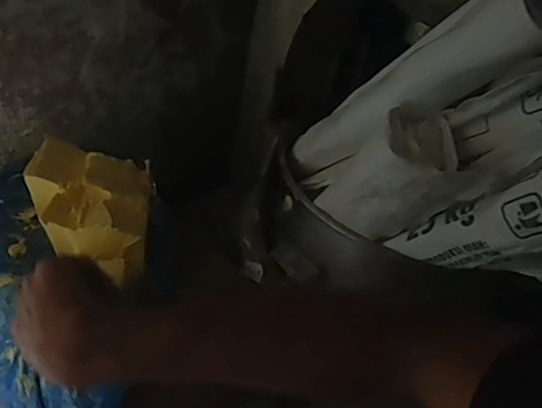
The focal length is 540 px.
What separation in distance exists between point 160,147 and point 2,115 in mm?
262

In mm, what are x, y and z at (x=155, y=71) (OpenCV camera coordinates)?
(-187, -210, 860)

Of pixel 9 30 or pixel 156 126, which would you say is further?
pixel 156 126

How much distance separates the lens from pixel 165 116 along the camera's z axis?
908 mm

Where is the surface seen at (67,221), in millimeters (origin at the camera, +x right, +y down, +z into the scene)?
(-259, 22, 665)

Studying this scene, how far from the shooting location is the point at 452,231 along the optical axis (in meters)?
0.502

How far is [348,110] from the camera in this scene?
1.771 ft

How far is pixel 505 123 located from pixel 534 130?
0.105ft

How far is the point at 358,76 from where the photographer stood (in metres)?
0.839

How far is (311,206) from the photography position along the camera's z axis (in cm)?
61.6

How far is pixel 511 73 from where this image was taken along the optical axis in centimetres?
43.0

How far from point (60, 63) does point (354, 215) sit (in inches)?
19.13

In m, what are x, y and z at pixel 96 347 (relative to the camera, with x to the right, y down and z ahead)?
(-0.115, 0.094, 0.341)

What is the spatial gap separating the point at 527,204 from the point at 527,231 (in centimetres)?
2.2

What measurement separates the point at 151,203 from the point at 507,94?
0.465 m

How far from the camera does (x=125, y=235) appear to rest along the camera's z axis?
662 mm

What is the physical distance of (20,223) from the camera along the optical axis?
72.6cm

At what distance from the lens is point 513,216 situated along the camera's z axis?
1.459 feet

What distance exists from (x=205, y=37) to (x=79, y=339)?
2.135 ft

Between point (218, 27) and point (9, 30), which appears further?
point (218, 27)
